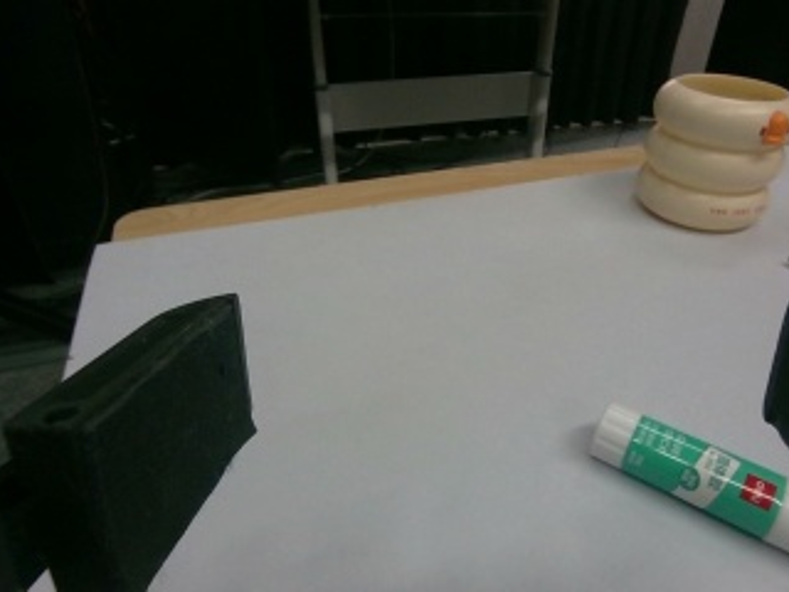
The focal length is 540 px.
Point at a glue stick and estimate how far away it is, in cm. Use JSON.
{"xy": [780, 511], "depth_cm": 19.6}
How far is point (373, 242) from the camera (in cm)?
38.6
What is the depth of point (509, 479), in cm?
22.7
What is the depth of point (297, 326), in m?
0.307
